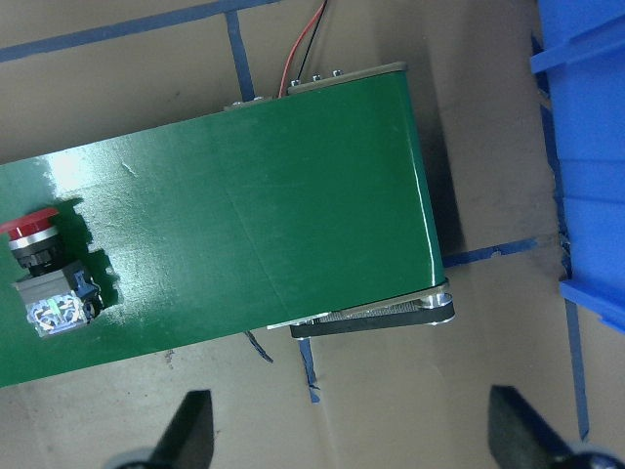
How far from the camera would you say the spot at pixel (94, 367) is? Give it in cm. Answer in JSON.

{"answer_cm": 39.6}

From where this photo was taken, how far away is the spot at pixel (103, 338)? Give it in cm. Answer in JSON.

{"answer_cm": 31.9}

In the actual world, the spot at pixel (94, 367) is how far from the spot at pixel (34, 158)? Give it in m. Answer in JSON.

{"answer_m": 0.193}

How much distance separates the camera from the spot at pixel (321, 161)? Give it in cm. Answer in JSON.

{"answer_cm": 30.6}

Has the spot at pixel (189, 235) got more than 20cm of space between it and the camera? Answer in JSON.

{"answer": true}

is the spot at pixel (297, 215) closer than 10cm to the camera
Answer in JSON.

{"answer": false}

